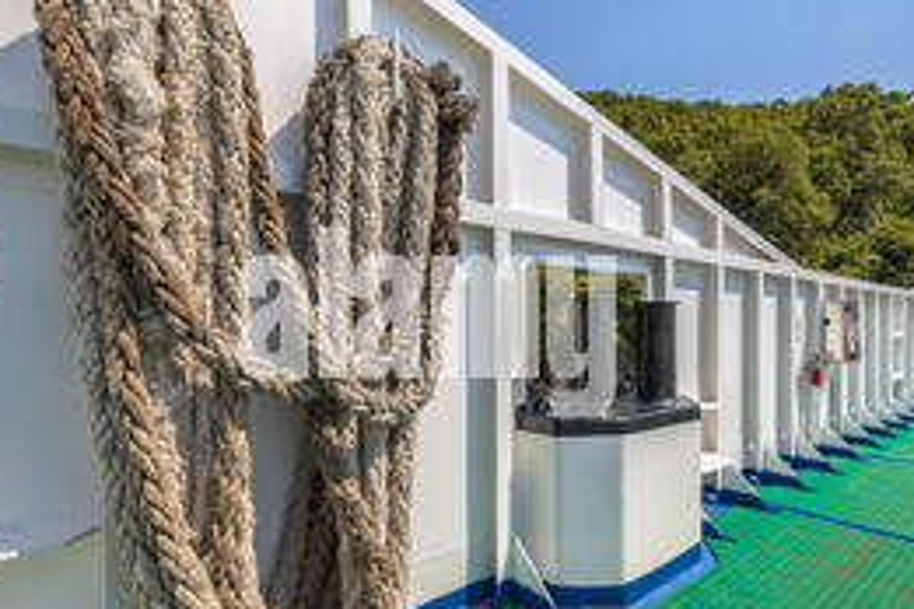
Can you estimate how long the vertical white support beam at column 502, row 320 is? Give it in feet.
About 4.2 feet.
From the camera's point of view, is the thick braided rope at column 197, row 313 or the vertical white support beam at column 502, row 320 farther away?
The vertical white support beam.
